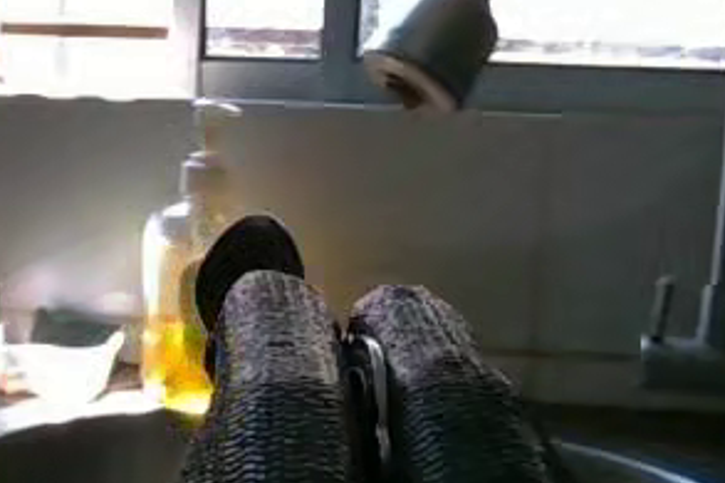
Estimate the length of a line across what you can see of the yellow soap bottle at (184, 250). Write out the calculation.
True span ~ 19.7 cm
Edges: (164, 405), (204, 101)
Span in the image = sqrt((204 - 164)**2 + (405 - 101)**2) = 307 px
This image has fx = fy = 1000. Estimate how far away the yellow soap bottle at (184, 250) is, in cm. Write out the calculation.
Depth = focal length * true span / span in the image = 1000 * 19.7 / 307 = 64.2 cm
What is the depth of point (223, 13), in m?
0.776
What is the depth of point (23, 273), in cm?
72.8
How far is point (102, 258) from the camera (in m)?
0.717
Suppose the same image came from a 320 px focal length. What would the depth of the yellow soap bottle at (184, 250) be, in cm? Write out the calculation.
Depth = focal length * true span / span in the image = 320 * 19.7 / 307 = 20.5 cm
